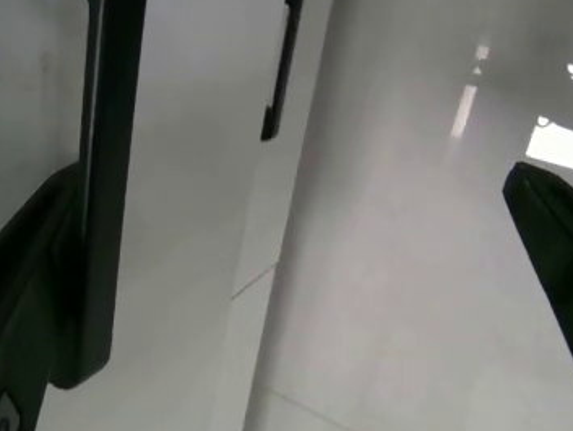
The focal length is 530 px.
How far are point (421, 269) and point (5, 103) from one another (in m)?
0.435

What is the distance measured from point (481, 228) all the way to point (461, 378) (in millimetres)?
158

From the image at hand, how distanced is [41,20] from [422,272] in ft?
1.432

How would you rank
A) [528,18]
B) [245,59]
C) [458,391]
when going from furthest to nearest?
[458,391] → [528,18] → [245,59]

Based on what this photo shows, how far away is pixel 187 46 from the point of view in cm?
23.0

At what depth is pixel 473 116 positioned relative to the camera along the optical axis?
47.4cm

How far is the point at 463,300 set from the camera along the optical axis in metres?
0.518

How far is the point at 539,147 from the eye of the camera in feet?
1.497

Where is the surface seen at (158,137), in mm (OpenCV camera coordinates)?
(-55, -34, 230)

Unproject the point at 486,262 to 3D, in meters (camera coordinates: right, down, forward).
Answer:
(0.186, 0.044, 0.499)

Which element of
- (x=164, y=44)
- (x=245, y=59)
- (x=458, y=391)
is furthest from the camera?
(x=458, y=391)

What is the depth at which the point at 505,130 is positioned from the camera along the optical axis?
0.465 metres

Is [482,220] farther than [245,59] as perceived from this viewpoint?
Yes

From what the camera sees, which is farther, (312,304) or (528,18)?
(312,304)

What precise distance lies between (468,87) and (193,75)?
1.015ft

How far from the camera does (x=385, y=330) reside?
0.563 metres

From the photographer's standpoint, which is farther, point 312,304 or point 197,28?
point 312,304

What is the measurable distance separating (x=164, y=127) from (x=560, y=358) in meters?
0.433

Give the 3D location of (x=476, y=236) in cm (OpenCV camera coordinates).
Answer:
(17.7, 2.0, 49.8)

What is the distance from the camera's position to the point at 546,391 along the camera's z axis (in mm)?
501

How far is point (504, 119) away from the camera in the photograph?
1.521 feet

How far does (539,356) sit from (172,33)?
0.447 m

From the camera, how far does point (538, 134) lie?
45.5 centimetres
